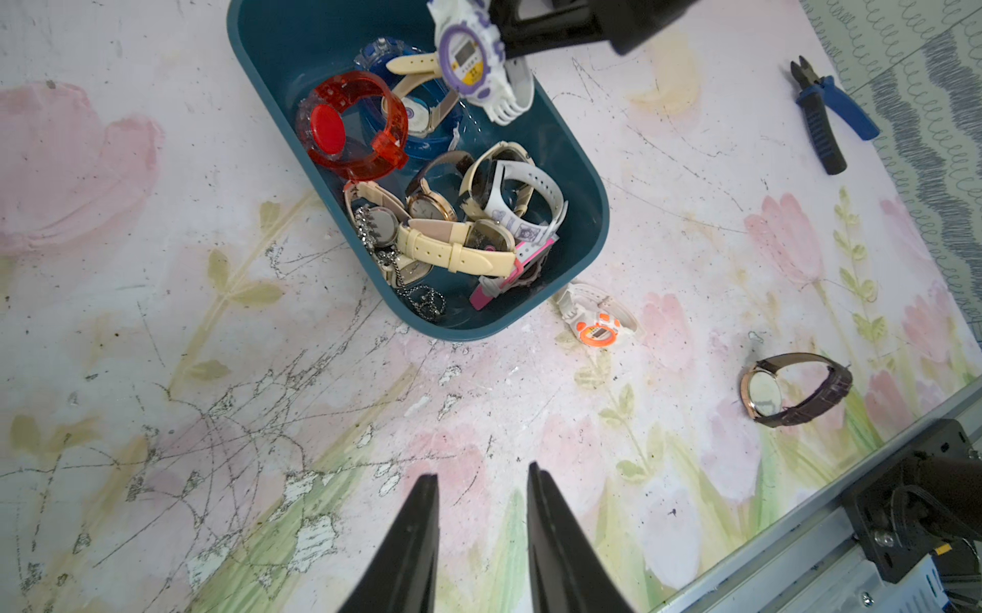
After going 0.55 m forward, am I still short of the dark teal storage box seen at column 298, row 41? No.
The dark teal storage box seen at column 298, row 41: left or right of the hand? Left.
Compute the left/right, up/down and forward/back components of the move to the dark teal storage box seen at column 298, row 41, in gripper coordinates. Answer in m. Left by 0.130 m, up by 0.130 m and forward by 0.229 m.
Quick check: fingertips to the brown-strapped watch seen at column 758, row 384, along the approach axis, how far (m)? 0.185 m.
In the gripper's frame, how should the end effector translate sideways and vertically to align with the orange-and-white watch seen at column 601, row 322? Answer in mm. Right by 86 mm and down by 39 mm.
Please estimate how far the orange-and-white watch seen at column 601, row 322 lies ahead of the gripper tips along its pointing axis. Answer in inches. 6.0 in.
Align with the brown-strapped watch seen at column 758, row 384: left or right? Right.
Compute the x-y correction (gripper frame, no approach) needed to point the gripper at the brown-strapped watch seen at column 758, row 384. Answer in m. Right by 0.252 m and down by 0.120 m.
